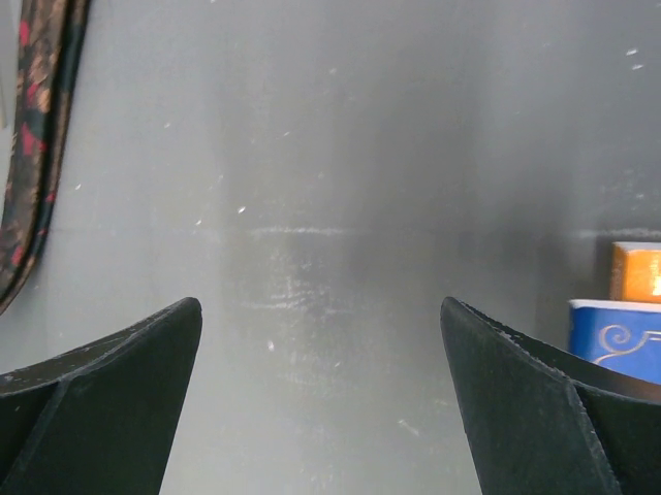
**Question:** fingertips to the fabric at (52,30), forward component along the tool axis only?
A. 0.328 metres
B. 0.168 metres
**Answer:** B

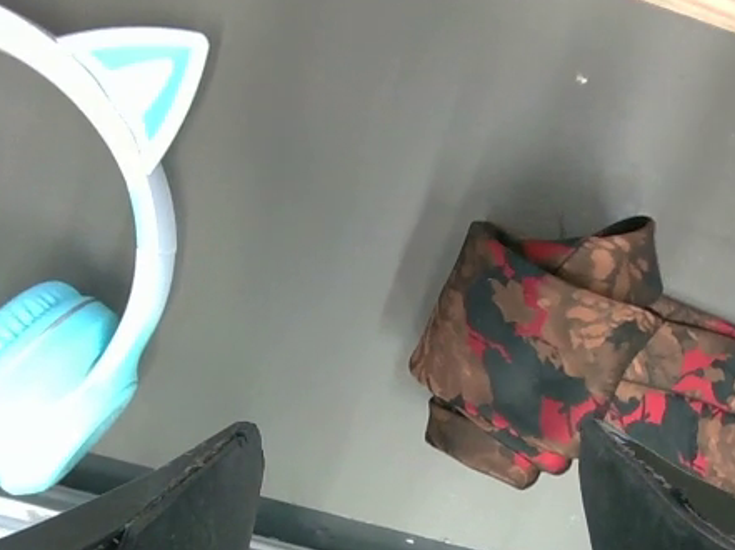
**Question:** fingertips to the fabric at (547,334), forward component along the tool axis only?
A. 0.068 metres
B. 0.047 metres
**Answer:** A

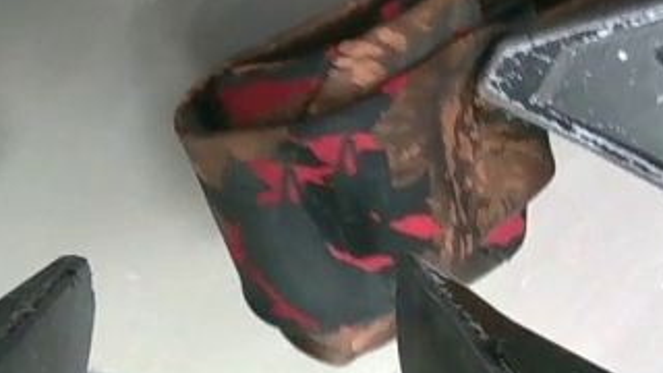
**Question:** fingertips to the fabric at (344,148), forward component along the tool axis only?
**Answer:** 0.026 metres.

